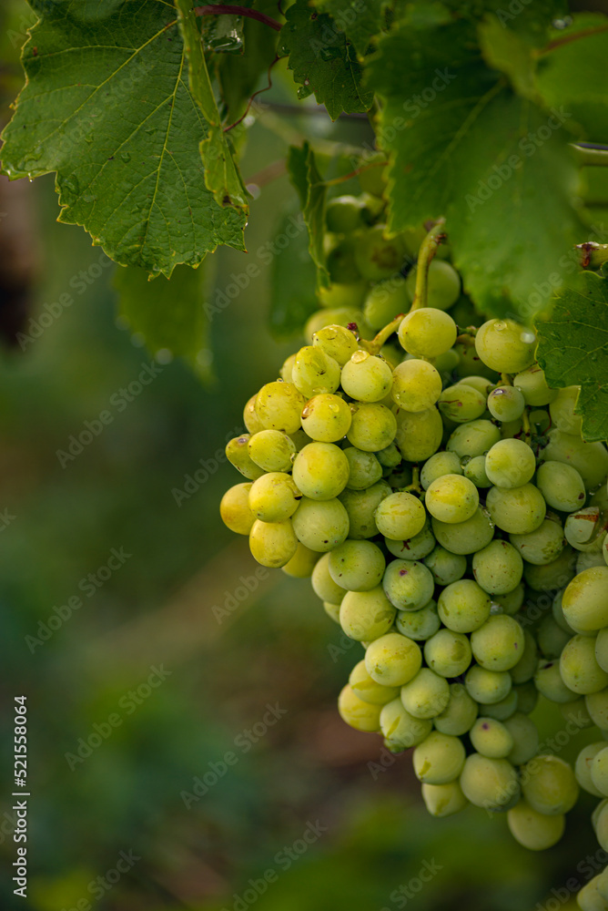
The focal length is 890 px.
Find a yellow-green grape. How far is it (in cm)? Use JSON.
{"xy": [465, 533], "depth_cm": 22.2}
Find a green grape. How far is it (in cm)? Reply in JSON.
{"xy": [549, 785], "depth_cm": 24.3}
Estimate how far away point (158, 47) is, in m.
0.22
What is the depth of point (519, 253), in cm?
18.1
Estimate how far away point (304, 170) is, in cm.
26.7
